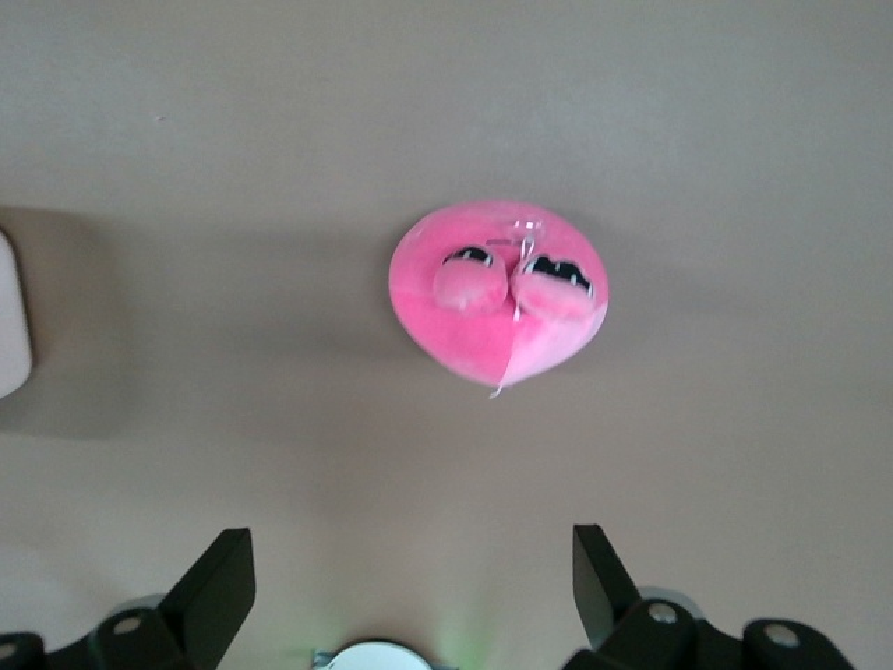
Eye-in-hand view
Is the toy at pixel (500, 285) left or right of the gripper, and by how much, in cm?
Right by 4.4 centimetres.
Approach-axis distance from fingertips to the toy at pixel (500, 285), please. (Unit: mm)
189 millimetres.
